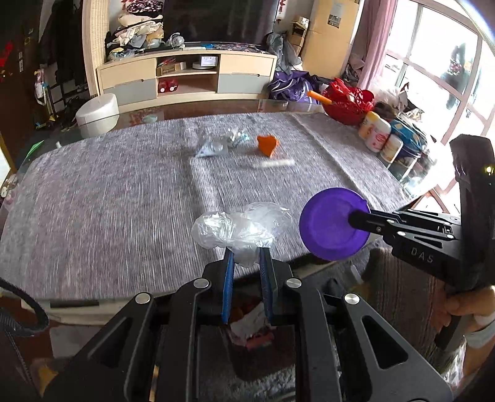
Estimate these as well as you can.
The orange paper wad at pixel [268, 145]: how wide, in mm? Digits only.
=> 41
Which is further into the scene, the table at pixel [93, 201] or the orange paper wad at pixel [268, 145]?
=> orange paper wad
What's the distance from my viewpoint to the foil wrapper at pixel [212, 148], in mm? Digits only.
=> 340
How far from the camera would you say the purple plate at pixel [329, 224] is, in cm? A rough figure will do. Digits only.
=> 18
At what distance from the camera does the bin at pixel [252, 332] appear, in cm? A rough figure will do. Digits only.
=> 43
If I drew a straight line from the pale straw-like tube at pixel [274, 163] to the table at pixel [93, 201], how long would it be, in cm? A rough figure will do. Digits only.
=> 34
